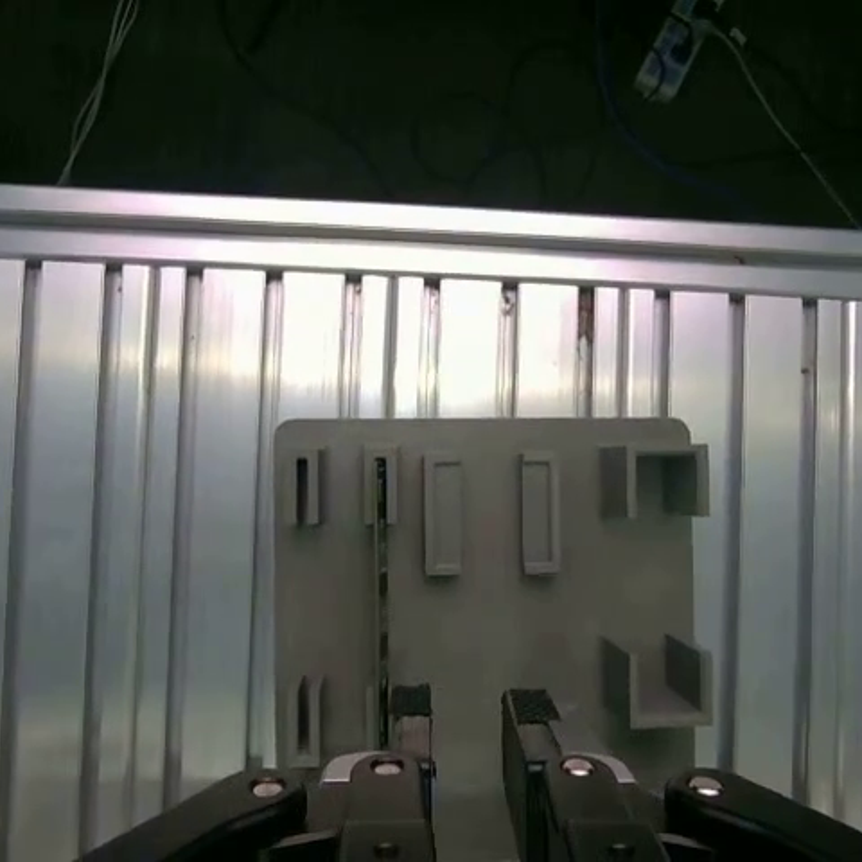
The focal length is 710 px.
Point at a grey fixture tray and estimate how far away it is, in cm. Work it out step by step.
Position in the image: (541, 530)
Edge pixels: (277, 640), (692, 637)
Size in pixels = √((692 - 277)² + (640 - 637)²) = 415 px
Actual size ≈ 20.4 cm
Depth = focal length × actual size / size in pixels = 710 × 20.4 / 415 = 34.9 cm
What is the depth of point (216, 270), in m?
0.357
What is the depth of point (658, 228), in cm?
36.5
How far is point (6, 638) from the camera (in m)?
0.346
